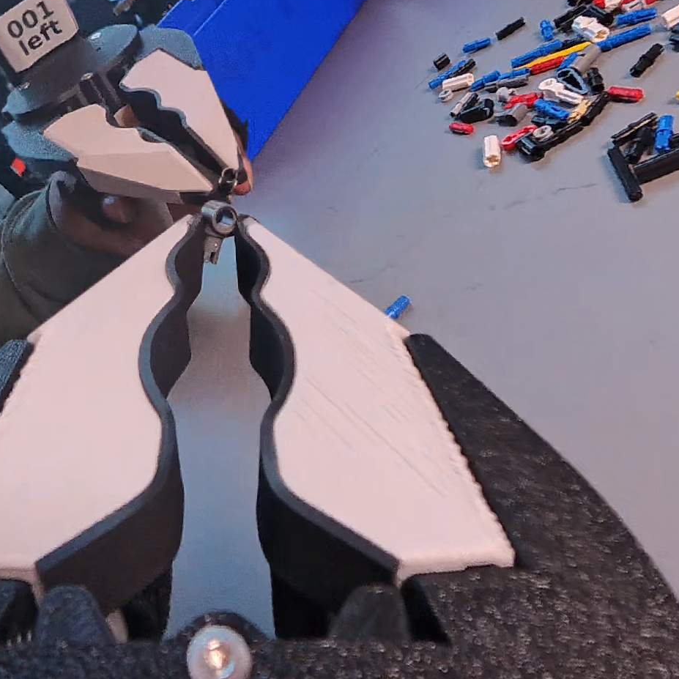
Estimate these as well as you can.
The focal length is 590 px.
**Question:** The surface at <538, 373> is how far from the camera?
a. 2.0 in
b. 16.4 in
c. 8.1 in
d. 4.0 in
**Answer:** c

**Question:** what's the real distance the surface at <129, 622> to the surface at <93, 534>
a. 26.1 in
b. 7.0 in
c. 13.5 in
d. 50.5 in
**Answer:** b

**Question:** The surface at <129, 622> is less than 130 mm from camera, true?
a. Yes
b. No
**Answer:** b

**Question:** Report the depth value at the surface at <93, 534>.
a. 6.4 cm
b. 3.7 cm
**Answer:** a

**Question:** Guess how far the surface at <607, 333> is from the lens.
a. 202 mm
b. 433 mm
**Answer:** a

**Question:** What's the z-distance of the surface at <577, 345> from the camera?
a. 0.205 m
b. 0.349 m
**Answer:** a

